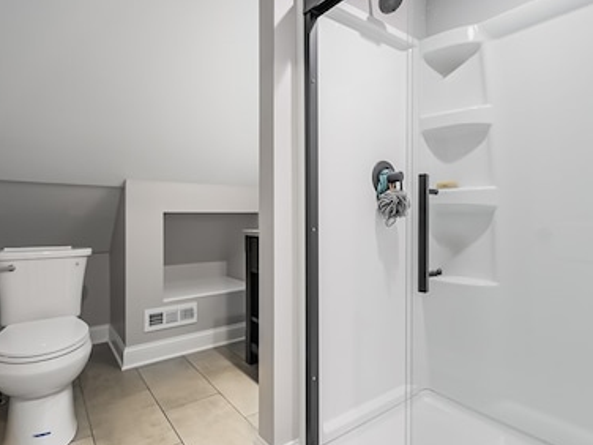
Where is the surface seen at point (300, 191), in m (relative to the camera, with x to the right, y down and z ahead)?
(0.03, -0.12, 1.38)

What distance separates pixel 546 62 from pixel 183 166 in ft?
6.70

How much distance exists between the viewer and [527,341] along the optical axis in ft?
4.83

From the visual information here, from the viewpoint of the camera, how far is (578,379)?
1.32 meters

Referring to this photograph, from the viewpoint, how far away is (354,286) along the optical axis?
62.9 inches

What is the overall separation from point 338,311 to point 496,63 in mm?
1311

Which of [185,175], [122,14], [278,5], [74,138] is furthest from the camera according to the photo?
[185,175]

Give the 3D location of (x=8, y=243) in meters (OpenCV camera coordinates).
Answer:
(-1.85, 0.13, 2.52)

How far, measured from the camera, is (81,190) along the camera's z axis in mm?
2370

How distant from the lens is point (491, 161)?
5.20 feet

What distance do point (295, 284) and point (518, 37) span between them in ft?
4.67

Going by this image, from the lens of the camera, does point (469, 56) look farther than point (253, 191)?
No

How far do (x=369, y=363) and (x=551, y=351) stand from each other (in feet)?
2.46

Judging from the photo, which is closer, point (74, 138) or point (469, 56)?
point (469, 56)

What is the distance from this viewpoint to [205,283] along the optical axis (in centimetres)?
306

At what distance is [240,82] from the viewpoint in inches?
81.6

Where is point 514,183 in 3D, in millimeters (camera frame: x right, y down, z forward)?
(966, -171, 1513)

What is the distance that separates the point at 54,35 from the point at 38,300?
1310 mm

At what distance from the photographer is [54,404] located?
1.62 meters

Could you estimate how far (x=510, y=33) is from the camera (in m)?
1.51

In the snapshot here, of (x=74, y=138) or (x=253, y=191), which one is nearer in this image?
(x=74, y=138)

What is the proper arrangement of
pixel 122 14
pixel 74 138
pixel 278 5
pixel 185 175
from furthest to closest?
1. pixel 185 175
2. pixel 74 138
3. pixel 122 14
4. pixel 278 5

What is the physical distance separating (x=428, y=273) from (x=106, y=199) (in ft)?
6.83
